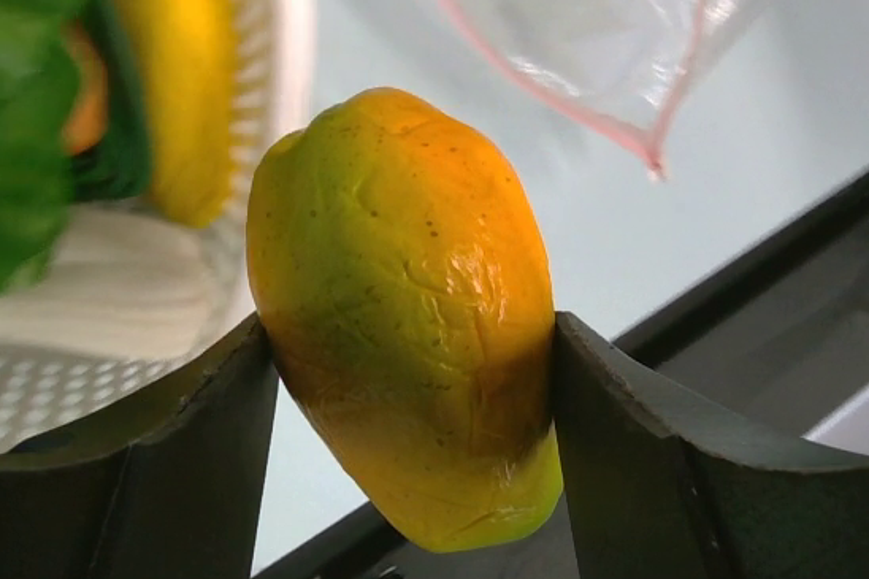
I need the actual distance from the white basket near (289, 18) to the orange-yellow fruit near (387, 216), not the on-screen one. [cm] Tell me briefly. Estimated: 13.3 centimeters.
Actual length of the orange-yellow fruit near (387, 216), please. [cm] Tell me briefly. around 9.6 centimeters
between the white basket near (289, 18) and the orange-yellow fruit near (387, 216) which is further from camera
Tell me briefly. The farther one is the white basket.
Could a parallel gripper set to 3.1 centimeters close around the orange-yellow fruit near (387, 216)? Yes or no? no
